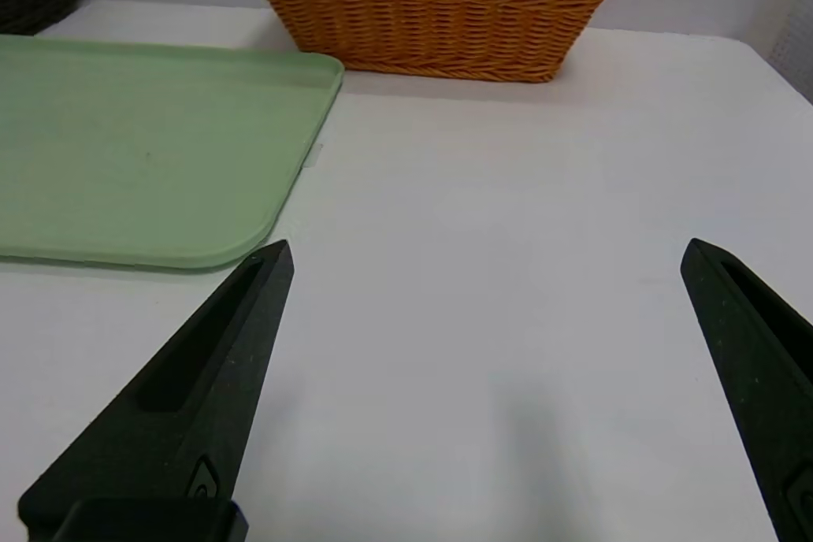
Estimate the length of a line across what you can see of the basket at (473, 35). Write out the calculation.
Actual span ≈ 23.3 cm
Edges: (292, 37), (576, 37)
Span in the image = 576 − 292 = 284 px
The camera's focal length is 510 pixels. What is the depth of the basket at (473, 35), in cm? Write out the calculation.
Depth = focal length × actual span ÷ span in the image = 510 × 23.3 ÷ 284 = 41.8 cm
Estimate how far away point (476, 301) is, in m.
0.244
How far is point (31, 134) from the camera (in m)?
0.335
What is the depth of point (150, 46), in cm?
43.9
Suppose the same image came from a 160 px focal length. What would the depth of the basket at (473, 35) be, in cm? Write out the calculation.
Depth = focal length × actual span ÷ span in the image = 160 × 23.3 ÷ 284 = 13.1 cm
